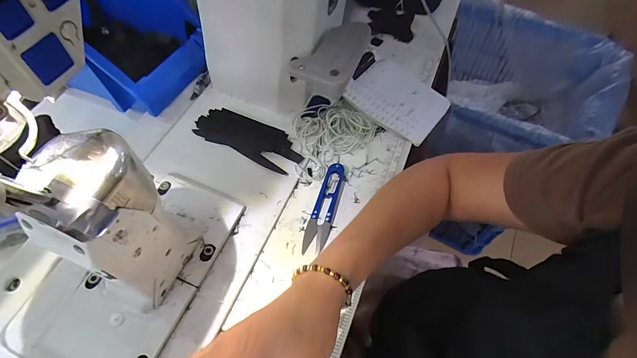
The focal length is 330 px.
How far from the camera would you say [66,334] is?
29.9 centimetres

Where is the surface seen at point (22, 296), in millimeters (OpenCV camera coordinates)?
(-287, 114, 315)

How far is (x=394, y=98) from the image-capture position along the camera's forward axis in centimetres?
45.7

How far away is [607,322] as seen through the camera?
181 millimetres

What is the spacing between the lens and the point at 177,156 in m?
0.404

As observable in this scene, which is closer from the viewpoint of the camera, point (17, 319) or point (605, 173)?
point (605, 173)

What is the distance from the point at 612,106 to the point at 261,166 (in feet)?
2.354

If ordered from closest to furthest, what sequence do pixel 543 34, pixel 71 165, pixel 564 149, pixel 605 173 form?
pixel 71 165 → pixel 605 173 → pixel 564 149 → pixel 543 34

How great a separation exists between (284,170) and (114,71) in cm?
24.0

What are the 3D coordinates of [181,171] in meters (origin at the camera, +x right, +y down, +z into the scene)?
(-0.167, -0.009, 0.395)

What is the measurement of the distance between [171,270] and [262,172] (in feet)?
0.488

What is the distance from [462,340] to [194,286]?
10.19 inches

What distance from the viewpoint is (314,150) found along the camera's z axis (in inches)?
16.87

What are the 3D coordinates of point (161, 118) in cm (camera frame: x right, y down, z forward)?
(-20.9, -8.1, 43.3)

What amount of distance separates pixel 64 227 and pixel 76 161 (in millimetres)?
39

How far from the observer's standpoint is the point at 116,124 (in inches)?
17.94

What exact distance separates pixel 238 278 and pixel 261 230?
57 millimetres

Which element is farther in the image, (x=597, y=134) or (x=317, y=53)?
(x=597, y=134)

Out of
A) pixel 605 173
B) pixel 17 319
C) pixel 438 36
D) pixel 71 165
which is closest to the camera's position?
pixel 71 165

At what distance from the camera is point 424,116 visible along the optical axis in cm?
44.9

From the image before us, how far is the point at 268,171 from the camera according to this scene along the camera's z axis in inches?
15.73

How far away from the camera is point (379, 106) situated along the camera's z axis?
1.484 ft

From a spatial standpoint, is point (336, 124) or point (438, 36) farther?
point (438, 36)
